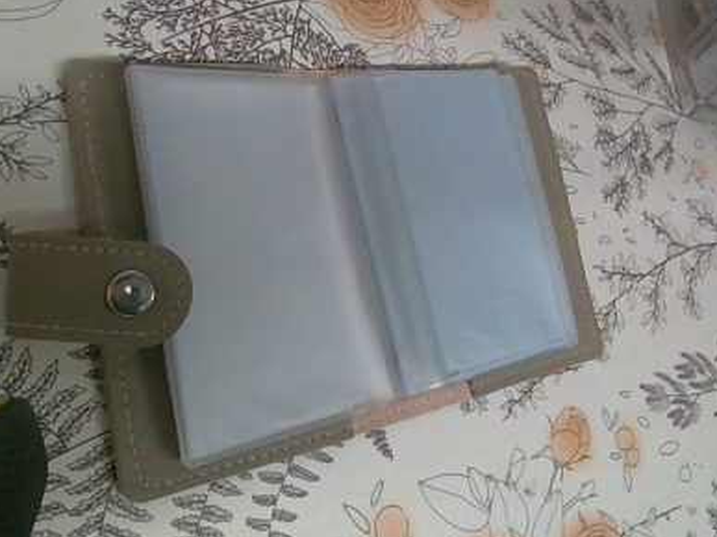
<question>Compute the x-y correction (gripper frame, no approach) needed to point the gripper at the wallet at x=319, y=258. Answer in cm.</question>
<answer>1.8 cm to the left; 3.5 cm down.</answer>
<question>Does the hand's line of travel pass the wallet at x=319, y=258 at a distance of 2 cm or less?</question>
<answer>no</answer>
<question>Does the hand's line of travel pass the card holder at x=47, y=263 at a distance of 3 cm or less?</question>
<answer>no</answer>
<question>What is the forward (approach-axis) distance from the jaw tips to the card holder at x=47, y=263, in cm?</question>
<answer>About 5.2 cm.</answer>
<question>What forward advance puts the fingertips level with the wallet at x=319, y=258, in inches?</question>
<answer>Approximately 3.7 in.</answer>
